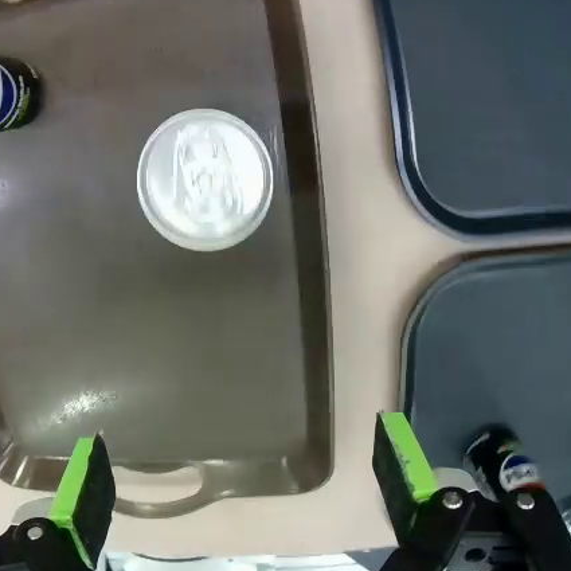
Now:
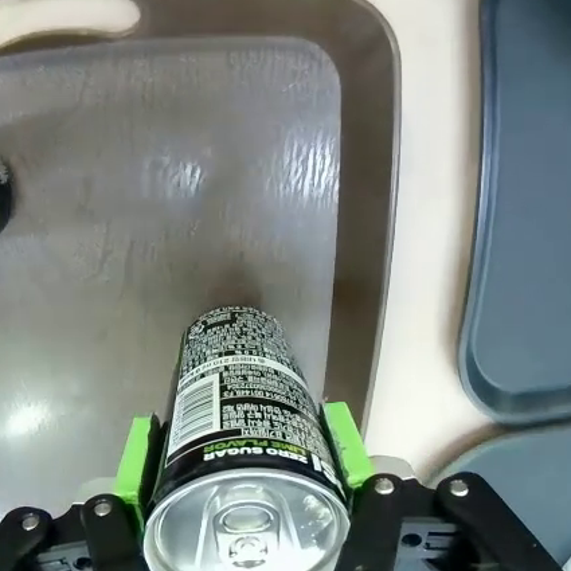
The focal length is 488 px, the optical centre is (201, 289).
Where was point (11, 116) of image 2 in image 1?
[39, 39]
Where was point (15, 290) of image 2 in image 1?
[48, 165]
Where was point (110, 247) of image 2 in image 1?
[115, 119]
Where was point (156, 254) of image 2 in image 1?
[148, 119]
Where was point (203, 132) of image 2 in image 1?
[171, 27]
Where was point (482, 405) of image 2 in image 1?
[442, 226]
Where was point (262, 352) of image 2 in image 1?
hidden
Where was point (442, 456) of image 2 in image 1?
[421, 287]
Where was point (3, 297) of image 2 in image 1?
[39, 173]
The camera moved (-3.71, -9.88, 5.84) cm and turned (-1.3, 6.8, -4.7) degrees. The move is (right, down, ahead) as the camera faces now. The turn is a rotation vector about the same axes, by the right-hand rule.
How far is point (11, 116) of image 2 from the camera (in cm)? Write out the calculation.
Match in image 1: (39, 39)
Lens distortion: too large to triangulate
Estimated depth: about 20.0 cm
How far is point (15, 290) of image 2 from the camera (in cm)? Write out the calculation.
Match in image 1: (48, 165)
Lens distortion: too large to triangulate
Estimated depth: about 23.2 cm
